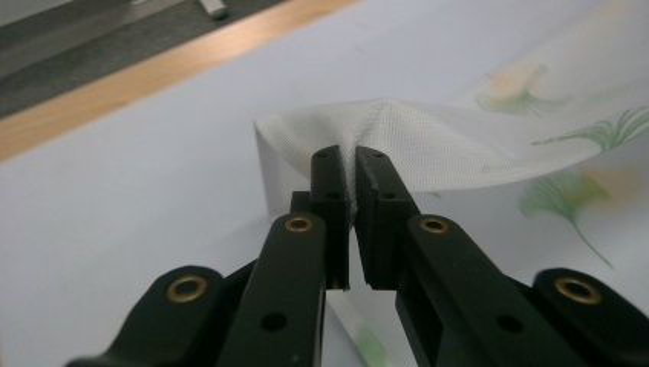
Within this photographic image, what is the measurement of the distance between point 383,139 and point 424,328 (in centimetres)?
10.7

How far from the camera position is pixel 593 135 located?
22.7 centimetres

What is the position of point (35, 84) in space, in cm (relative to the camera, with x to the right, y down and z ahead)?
(-100.3, -34.4, 114.5)

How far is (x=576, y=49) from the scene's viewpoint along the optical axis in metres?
0.27

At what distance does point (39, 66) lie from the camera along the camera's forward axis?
3.892ft

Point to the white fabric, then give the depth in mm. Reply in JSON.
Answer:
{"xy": [427, 138], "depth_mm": 165}

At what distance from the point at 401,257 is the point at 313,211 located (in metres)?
0.03

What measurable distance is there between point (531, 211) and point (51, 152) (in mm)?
322

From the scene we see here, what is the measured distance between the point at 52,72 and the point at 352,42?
1.37 metres

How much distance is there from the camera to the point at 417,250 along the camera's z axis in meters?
0.07

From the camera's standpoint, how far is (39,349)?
17.2 cm

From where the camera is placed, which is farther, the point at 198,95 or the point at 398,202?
the point at 198,95

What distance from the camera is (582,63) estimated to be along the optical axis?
261mm

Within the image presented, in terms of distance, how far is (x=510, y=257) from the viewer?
190 millimetres

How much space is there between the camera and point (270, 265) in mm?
63

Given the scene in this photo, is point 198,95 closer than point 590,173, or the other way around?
point 590,173

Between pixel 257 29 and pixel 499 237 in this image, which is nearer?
pixel 499 237

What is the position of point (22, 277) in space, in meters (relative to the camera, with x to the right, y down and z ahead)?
(-0.174, 0.054, 0.190)
